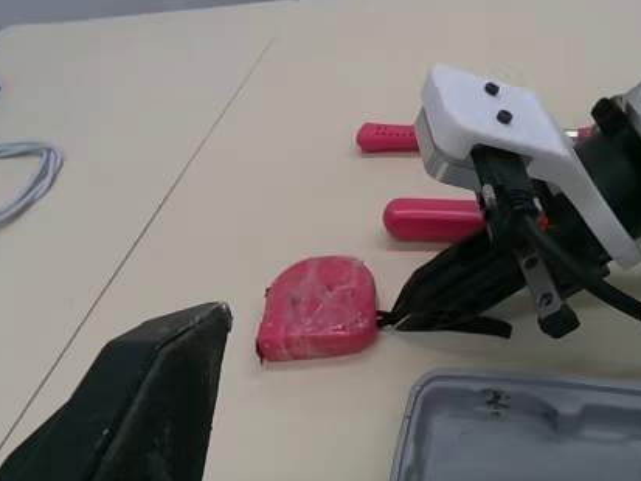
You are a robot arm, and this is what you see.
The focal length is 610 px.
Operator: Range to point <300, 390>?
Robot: Approx. 290 millimeters.
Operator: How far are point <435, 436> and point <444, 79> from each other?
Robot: Approx. 141 millimeters.
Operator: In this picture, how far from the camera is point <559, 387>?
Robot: Approx. 230 millimeters.
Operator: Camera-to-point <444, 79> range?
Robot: Approx. 211 millimeters.
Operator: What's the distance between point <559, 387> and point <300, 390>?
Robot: Approx. 120 millimeters.
